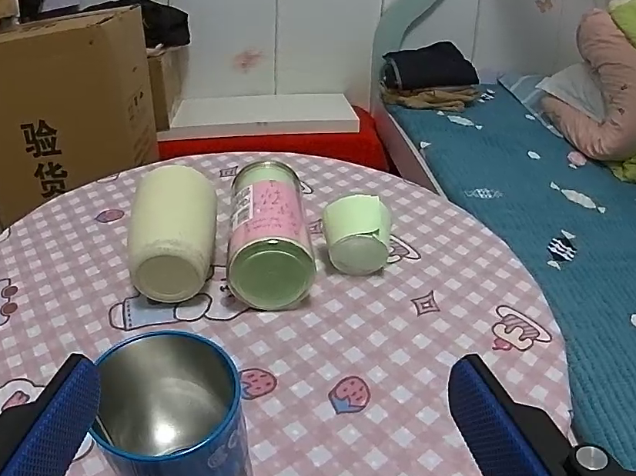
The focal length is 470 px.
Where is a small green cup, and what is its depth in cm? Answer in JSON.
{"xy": [355, 234], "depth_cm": 37.7}
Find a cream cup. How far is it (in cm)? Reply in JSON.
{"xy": [172, 232], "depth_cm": 35.5}
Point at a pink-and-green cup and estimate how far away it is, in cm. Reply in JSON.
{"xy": [270, 238], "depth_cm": 34.3}
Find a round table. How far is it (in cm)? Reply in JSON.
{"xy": [351, 350], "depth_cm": 33.7}
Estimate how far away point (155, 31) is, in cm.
141.1
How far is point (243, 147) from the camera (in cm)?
153.2
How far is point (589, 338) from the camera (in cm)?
67.9
